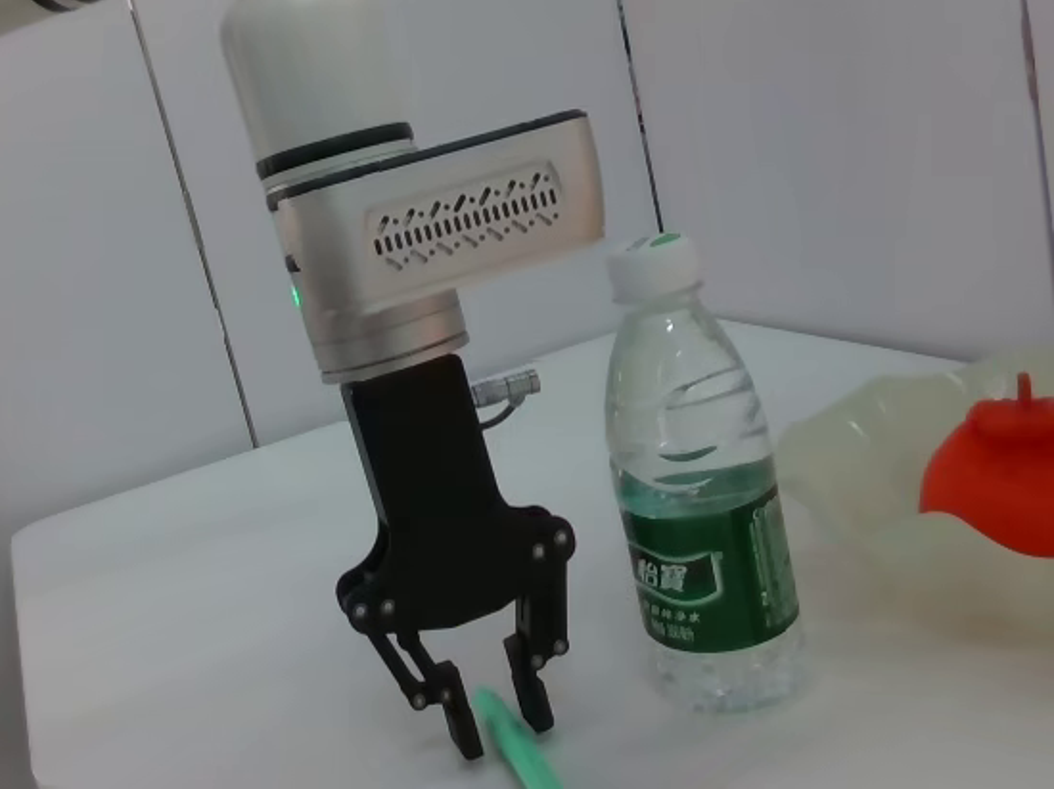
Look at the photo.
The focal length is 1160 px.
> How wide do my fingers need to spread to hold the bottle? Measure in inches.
2.3
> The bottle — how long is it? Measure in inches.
7.0
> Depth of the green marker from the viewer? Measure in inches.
16.7
